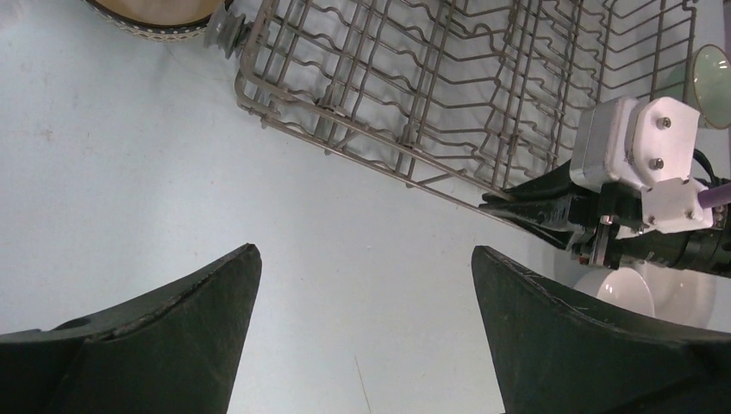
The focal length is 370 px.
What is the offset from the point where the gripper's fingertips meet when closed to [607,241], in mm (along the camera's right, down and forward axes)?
(143, 2, 67)

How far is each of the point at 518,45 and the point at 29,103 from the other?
0.473 metres

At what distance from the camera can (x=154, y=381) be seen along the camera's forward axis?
77 millimetres

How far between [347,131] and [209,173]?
0.126 m

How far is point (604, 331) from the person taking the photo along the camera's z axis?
0.214 ft

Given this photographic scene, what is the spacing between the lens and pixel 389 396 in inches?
13.73

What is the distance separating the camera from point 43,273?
0.816ft

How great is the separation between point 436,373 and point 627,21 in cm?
56.3

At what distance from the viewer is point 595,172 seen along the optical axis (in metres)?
0.175

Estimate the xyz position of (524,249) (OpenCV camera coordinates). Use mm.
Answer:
(182, 48, 430)

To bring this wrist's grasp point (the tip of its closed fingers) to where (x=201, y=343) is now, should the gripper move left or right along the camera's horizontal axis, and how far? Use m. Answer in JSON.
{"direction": "left", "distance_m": 0.042}

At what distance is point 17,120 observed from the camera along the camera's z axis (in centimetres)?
24.8

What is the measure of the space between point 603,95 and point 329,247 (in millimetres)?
437

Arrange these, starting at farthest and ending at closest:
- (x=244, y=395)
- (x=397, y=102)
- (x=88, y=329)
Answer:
1. (x=397, y=102)
2. (x=244, y=395)
3. (x=88, y=329)

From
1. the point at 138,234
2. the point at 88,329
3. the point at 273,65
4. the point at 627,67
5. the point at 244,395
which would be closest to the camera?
the point at 88,329

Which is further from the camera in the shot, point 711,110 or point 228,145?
point 711,110

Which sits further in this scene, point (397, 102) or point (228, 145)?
point (397, 102)

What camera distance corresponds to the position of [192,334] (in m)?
0.093

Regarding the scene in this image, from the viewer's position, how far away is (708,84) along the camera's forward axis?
1.805 ft

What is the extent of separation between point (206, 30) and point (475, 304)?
0.358m

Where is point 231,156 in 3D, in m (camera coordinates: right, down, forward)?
(-0.112, -0.042, 0.303)

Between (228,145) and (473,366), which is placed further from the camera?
(473,366)

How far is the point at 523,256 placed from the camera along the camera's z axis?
1.406ft

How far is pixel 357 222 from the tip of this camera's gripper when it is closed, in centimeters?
19.6

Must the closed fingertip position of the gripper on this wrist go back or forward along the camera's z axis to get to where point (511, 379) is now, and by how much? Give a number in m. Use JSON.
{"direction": "back", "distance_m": 0.042}

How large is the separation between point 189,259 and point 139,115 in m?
0.115

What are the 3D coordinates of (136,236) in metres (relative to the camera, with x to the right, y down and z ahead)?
(-0.172, 0.021, 0.272)
